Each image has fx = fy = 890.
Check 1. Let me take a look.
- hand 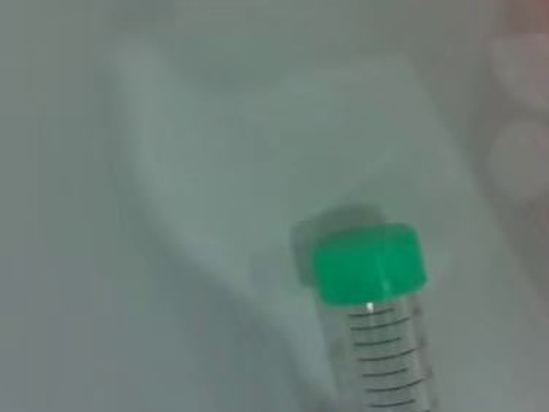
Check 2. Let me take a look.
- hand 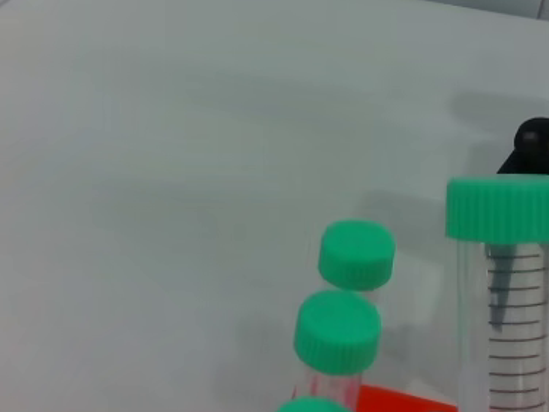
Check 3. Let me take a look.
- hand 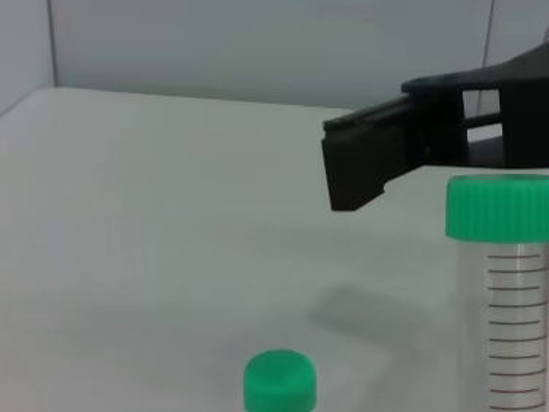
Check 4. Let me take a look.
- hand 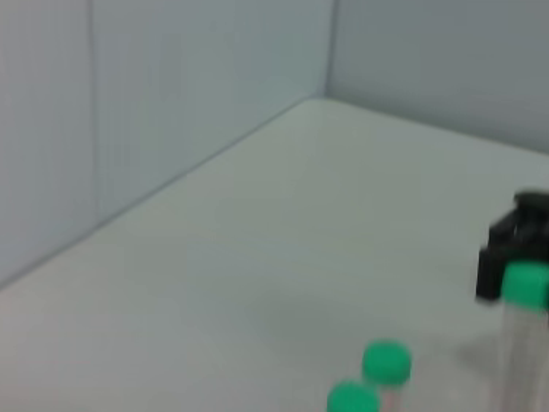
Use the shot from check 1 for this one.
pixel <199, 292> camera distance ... 18 cm
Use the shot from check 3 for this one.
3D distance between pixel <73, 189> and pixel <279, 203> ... 14 cm
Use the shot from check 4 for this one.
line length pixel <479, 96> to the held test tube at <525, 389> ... 59 cm
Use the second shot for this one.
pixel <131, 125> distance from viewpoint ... 52 cm
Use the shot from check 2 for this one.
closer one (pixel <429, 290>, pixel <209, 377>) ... Pixel <209, 377>
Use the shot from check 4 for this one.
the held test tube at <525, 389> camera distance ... 33 cm
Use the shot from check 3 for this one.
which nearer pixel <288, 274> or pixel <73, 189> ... Pixel <288, 274>
